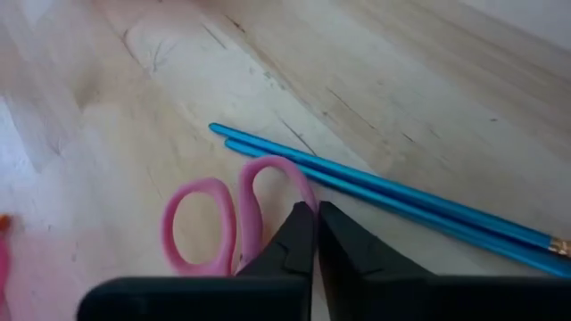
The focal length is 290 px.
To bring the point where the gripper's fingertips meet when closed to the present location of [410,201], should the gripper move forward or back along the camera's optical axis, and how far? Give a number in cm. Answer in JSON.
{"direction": "back", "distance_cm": 2.7}

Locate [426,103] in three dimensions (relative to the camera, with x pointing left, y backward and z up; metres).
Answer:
(-0.044, -0.092, 0.019)

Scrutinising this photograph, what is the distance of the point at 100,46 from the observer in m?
0.142

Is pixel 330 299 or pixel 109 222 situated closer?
pixel 330 299

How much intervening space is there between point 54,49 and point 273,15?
126 mm

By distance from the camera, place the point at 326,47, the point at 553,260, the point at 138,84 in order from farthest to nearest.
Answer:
1. the point at 138,84
2. the point at 326,47
3. the point at 553,260

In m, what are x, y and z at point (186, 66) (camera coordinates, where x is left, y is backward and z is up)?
(0.042, -0.121, 0.041)

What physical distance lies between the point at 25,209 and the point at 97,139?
5.2 centimetres

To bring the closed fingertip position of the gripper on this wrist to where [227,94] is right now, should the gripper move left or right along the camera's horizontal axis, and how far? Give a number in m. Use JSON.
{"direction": "left", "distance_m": 0.033}

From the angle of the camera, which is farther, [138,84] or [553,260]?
[138,84]

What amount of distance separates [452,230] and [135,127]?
12.4cm

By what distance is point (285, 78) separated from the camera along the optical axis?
0.352 ft

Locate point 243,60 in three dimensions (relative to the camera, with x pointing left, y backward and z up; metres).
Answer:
(0.018, -0.114, 0.041)

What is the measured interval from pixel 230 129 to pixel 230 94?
1.5 cm

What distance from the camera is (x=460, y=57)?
9.2cm

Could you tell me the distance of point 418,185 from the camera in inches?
3.40

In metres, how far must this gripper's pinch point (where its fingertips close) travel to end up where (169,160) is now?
0.061

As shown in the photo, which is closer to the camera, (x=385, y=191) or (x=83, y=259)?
(x=385, y=191)

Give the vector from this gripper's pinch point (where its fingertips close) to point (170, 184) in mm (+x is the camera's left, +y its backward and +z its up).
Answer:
(56, -3, 11)

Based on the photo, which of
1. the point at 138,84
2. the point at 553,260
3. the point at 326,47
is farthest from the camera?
the point at 138,84

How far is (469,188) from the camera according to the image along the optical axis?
8.3cm

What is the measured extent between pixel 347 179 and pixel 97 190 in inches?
4.15

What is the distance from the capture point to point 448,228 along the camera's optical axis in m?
0.079

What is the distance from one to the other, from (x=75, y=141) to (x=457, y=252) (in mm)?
160

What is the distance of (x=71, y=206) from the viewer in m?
0.127

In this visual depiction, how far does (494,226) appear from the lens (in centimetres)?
7.6

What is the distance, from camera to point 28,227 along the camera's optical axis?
133 millimetres
